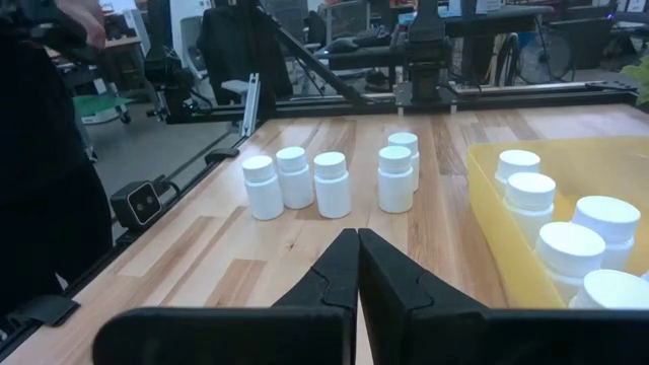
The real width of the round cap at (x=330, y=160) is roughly 3.4 cm.
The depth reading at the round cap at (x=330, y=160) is 36.7 cm.
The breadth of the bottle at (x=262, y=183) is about 3.8 cm.
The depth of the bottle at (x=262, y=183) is 38.0 cm.
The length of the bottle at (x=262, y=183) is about 7.8 cm.
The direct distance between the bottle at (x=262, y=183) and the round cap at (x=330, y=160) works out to 8.3 cm.
